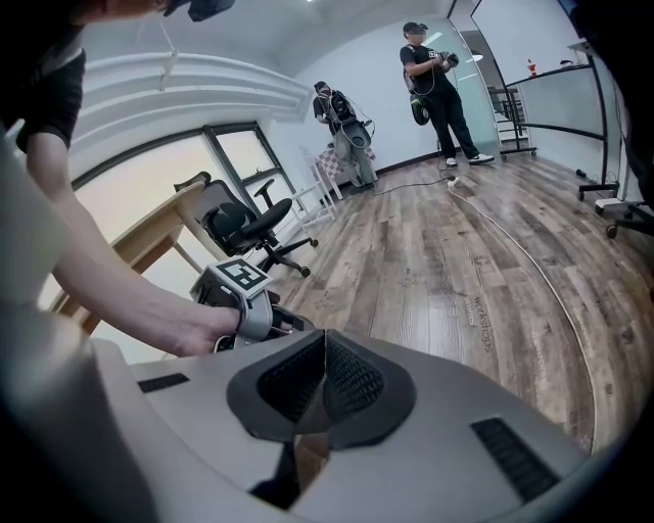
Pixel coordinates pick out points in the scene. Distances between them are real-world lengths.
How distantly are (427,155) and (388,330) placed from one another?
9.975ft

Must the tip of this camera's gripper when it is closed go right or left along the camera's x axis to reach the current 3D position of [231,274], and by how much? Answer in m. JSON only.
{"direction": "left", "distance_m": 0.107}

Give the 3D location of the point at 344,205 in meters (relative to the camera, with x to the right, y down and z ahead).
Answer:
(0.231, -0.705, 1.955)

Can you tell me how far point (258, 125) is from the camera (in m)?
1.904

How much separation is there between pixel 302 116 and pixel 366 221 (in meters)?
2.793

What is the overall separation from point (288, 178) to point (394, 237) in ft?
7.349

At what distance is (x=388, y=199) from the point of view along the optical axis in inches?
56.57

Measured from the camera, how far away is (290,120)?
87.52 inches

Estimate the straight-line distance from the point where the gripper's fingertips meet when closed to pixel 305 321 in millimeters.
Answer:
101

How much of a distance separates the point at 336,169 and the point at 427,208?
163.2cm

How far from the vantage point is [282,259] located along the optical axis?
1.086 meters

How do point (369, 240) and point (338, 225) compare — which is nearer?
point (369, 240)

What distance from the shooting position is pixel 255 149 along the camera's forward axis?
1918 millimetres

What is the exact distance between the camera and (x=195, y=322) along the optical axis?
0.119 m

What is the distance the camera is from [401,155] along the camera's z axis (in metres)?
2.319

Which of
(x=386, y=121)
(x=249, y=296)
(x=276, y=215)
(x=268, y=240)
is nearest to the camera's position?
(x=249, y=296)

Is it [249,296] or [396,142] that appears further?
[396,142]

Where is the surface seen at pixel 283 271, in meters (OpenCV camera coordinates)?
(-0.356, 0.096, 1.232)

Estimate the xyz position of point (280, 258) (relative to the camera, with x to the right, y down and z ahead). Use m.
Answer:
(-0.340, -0.004, 1.098)

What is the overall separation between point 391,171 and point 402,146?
18.99 inches

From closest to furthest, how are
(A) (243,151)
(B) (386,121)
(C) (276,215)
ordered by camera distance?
1. (C) (276,215)
2. (A) (243,151)
3. (B) (386,121)

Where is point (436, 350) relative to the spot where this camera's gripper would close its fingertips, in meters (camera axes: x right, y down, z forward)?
(0.323, 0.211, 0.246)

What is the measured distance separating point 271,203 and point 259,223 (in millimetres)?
471

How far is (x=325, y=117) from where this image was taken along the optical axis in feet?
5.473

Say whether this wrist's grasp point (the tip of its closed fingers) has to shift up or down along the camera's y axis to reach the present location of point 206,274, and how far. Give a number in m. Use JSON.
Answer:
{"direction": "up", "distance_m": 0.036}

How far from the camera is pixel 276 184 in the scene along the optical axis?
2.210 m
